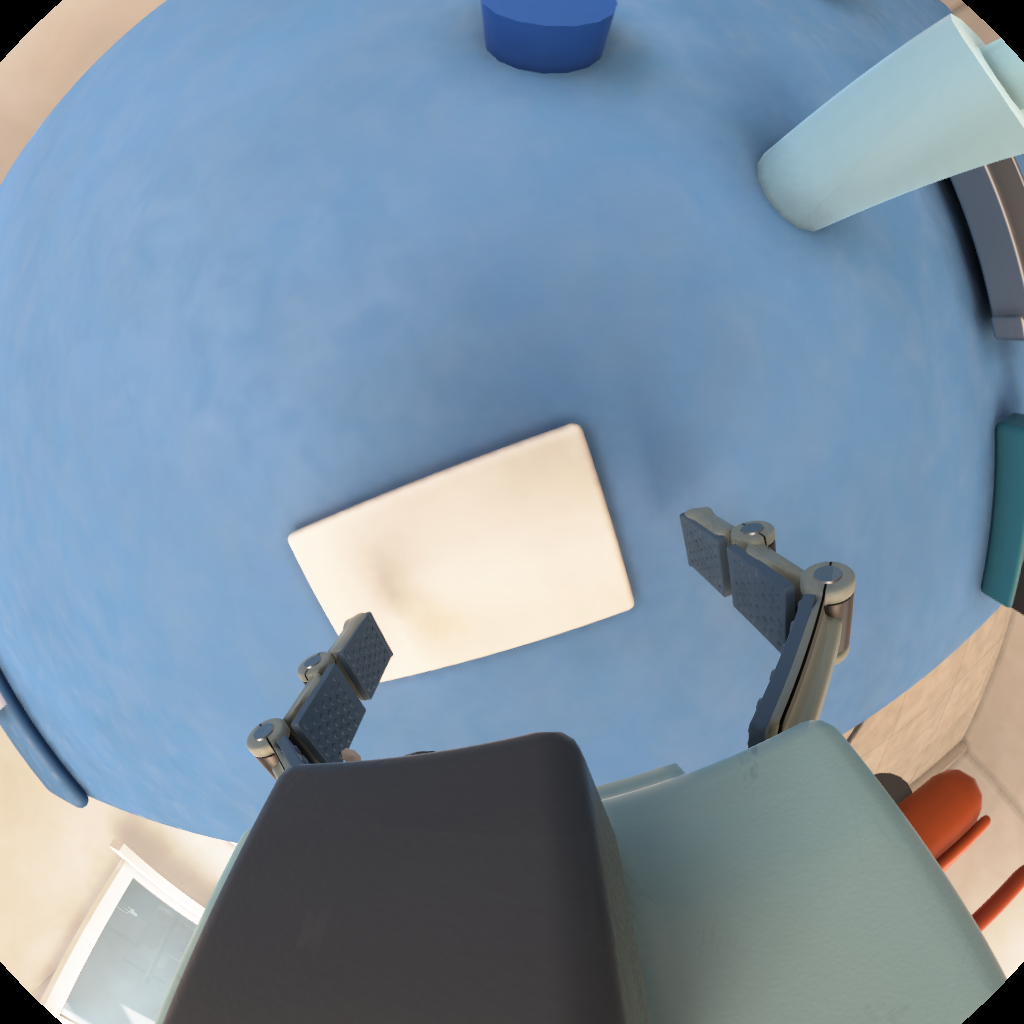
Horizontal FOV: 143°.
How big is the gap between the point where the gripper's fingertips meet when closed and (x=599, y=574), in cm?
4.5

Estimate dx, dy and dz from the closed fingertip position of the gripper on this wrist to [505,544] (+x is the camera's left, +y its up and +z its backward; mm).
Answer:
(10, 18, -23)

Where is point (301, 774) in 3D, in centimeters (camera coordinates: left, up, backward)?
(2.0, -2.6, -3.1)

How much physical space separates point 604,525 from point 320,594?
0.151m

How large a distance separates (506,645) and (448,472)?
0.094 metres

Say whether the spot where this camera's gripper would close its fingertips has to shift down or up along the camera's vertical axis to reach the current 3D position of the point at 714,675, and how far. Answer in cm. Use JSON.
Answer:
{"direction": "down", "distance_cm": 7.2}

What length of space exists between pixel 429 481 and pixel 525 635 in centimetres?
9.2

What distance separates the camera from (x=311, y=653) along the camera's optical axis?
223 millimetres

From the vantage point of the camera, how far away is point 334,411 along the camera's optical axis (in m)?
0.184

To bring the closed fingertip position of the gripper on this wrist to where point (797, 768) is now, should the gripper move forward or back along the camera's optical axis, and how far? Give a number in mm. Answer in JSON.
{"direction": "back", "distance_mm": 137}

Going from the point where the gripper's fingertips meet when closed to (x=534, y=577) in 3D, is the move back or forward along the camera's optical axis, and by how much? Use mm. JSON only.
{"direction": "forward", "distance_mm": 27}

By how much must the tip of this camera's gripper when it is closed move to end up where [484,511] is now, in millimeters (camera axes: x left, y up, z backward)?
(19, 33, -19)

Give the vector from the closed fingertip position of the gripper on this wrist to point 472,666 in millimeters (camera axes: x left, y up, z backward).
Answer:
(29, -55, -54)

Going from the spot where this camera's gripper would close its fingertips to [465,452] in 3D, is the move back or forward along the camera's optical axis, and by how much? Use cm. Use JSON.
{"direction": "forward", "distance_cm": 2.1}

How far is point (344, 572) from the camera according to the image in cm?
19.7

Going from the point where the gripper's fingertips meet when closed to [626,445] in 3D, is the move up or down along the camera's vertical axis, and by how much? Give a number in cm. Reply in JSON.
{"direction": "up", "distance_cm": 6.5}

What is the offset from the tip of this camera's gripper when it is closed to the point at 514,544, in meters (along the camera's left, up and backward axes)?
(0.006, 0.018, -0.023)

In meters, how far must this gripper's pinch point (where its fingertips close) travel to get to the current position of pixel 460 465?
0.064

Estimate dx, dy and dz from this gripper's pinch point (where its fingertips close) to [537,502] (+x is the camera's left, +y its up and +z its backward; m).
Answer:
(-0.005, 0.038, -0.017)

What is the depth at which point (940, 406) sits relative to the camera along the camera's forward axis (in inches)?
6.89
